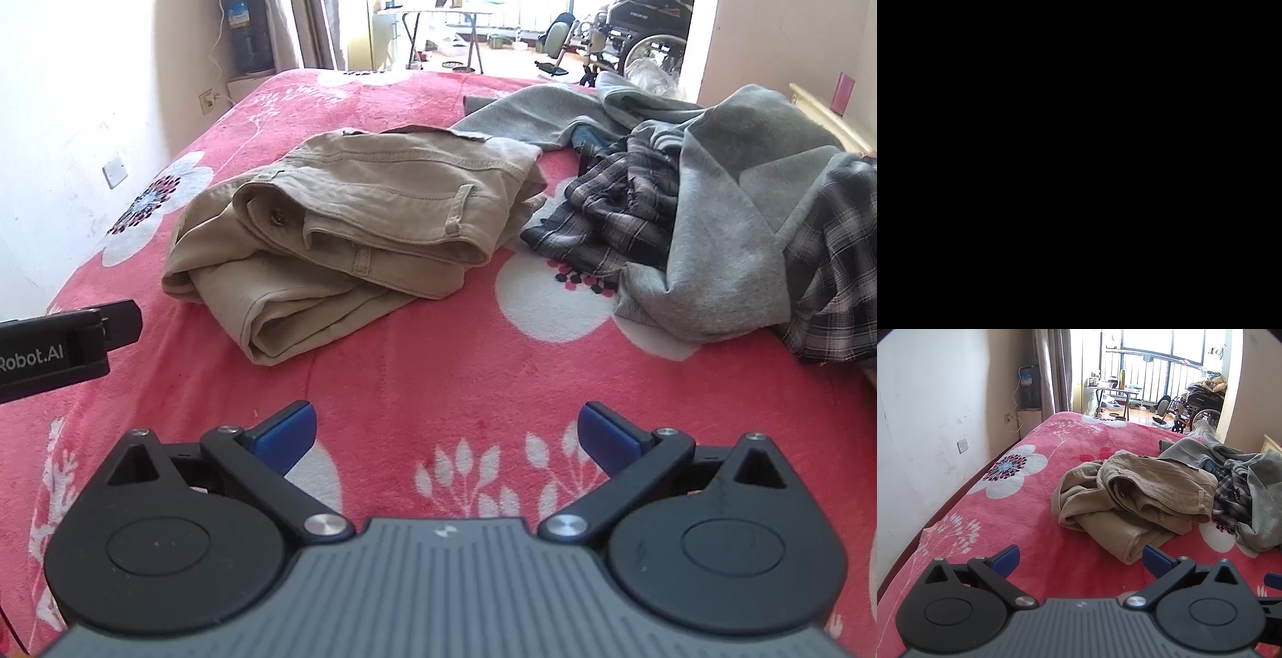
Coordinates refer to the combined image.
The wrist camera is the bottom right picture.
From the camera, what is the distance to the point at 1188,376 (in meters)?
2.231

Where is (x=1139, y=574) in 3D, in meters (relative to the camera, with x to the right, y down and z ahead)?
(0.087, 0.113, 0.258)

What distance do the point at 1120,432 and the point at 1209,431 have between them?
1.464 m

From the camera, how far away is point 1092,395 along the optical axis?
2.109 metres

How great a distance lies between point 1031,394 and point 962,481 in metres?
0.881

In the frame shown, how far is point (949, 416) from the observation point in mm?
866

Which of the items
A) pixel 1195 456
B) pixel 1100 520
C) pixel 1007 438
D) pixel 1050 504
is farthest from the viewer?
pixel 1007 438

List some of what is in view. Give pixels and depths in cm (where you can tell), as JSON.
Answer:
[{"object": "dark plaid garment", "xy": [1232, 493], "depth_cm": 36.1}, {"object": "water dispenser", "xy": [1030, 387]}, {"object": "red flowered blanket", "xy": [1034, 511], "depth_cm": 35.3}, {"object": "grey sweatshirt", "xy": [1261, 490]}, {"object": "small table", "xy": [1120, 390], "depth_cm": 174.4}, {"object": "wheelchair", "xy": [1198, 407], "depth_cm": 162.0}]

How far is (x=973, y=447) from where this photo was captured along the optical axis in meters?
1.144

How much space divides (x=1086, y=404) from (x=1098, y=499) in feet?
6.641

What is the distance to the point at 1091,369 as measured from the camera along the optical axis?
6.148ft

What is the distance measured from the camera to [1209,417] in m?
1.571

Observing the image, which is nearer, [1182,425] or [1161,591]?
[1161,591]

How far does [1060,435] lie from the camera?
60.7cm

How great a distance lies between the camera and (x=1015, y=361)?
121.3 cm

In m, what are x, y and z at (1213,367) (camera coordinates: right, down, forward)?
(1.876, -1.865, 1.679)

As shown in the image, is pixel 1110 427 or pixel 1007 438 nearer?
pixel 1110 427

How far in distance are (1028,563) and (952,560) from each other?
0.461 feet
